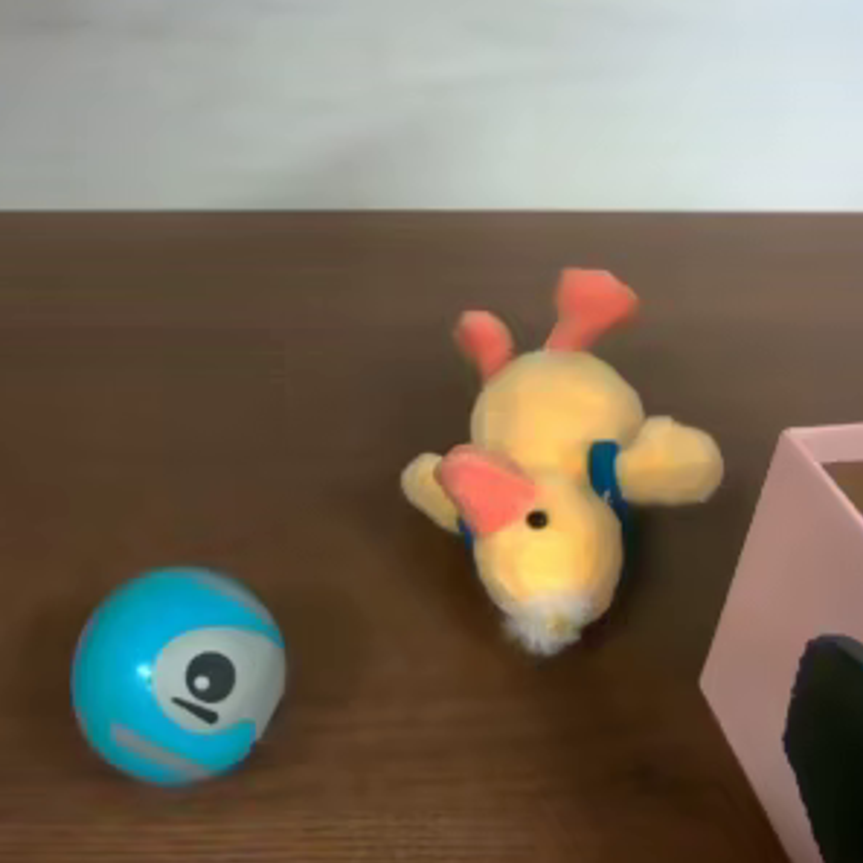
Q1. Give your best guess for how wide the blue ball is. Give it in meters. Just the number.
A1. 0.055

Q2. How far apart, point to point, are the yellow plush duck at 570,457 and the blue ball at 178,666 (meters)? Just the number.
A2. 0.155

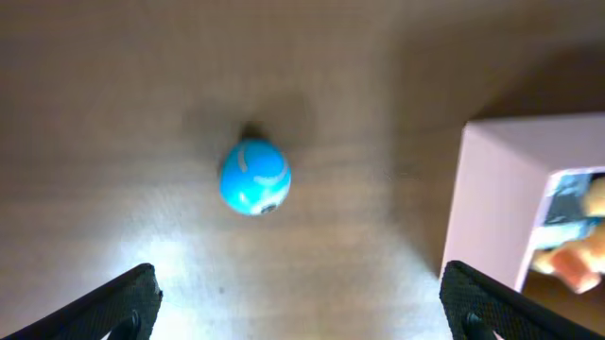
Q3. Give your best guess for how wide the round blue-and-grey toy is. Give it in meters. Just the number.
A3. 0.058

